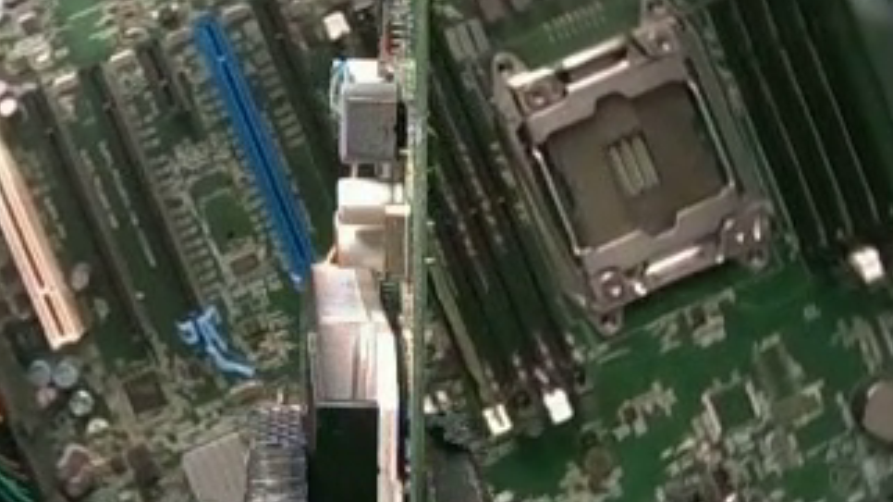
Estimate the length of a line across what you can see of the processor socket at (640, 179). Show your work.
Real size ≈ 8.4 cm
Opposite edges: (582, 51), (685, 276)
Size in the image = √((685 − 582)² + (276 − 51)²) = 247 px
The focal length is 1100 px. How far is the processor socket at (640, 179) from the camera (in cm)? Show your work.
Depth = focal length × real size ÷ size in the image = 1100 × 8.4 ÷ 247 = 37.4 cm
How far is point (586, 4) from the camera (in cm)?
37.2
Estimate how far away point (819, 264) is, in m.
0.372
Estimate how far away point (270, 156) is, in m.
0.360
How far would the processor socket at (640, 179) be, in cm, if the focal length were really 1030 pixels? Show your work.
Depth = focal length × real size ÷ size in the image = 1030 × 8.4 ÷ 247 = 35.0 cm
